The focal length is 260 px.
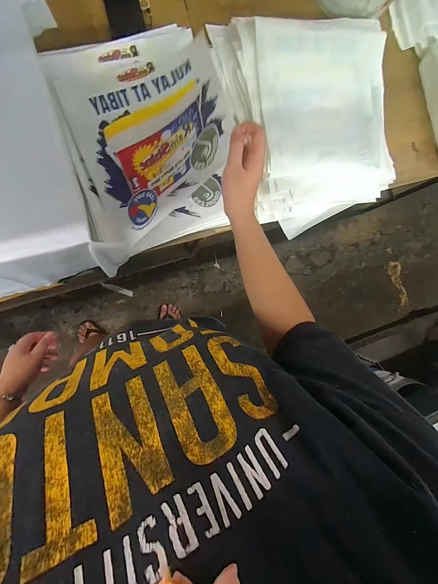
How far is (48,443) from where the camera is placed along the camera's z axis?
199mm

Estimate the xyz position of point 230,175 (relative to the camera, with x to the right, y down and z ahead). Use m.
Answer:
(0.017, -0.169, 0.379)

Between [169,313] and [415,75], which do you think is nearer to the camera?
[415,75]

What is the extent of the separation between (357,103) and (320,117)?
11.4 centimetres

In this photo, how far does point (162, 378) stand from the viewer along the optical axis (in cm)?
23.5

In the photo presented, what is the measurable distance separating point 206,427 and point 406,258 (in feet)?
6.203

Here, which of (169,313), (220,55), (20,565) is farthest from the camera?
(169,313)

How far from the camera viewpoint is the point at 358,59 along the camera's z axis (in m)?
0.641

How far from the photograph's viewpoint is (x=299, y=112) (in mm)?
612

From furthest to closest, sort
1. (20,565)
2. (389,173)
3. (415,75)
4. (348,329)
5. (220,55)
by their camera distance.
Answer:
(348,329), (415,75), (389,173), (220,55), (20,565)

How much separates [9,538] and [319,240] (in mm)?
1673

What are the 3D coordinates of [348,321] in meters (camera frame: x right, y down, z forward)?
(0.760, 0.175, 1.538)

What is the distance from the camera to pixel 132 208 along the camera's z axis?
1.769 feet

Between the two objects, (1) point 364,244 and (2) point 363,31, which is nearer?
(2) point 363,31

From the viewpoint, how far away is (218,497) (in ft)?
0.535

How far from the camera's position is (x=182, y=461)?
6.98 inches

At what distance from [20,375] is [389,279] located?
1897 mm

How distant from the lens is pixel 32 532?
0.515 ft

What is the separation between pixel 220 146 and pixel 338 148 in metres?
0.370

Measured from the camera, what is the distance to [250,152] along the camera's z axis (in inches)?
14.92

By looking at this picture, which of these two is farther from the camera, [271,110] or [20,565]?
[271,110]

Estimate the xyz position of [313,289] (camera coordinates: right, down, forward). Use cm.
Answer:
(58.2, -1.8, 161.5)

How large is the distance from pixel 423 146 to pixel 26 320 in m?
1.669
